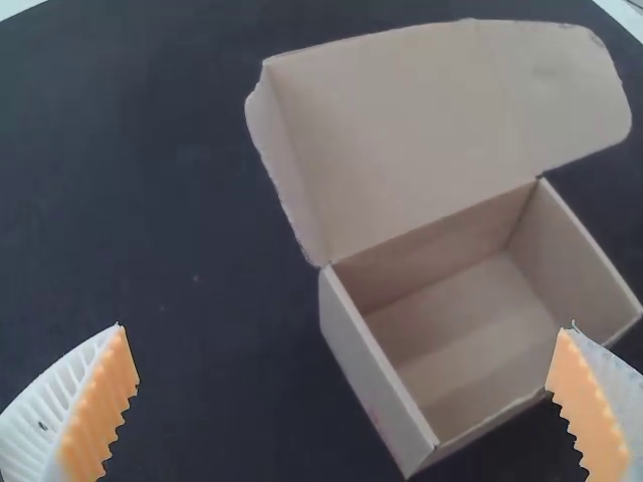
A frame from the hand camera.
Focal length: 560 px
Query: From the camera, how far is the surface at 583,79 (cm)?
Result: The depth is 33.7 cm.
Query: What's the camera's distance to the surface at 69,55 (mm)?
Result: It's 587 mm away.
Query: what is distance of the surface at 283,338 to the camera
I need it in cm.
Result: It's 39.3 cm away.
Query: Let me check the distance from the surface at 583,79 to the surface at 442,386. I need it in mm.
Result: Straight line: 240 mm.
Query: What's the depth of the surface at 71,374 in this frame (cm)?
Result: Around 10.3 cm.
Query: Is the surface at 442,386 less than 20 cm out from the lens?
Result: no
